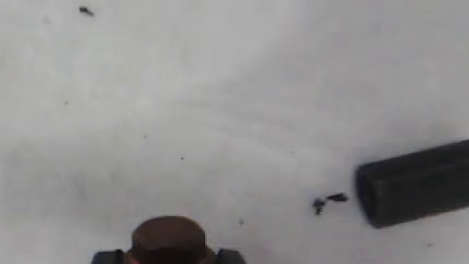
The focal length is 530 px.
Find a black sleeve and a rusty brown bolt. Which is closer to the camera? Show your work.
Black sleeve: at (430, 179), depth: about 15.1 cm
Rusty brown bolt: at (168, 252), depth: about 10.1 cm
Compare the depths: 10.1 < 15.1
Answer: rusty brown bolt
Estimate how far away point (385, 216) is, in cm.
15.4
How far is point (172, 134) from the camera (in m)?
0.16
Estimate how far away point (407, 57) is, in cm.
15.9
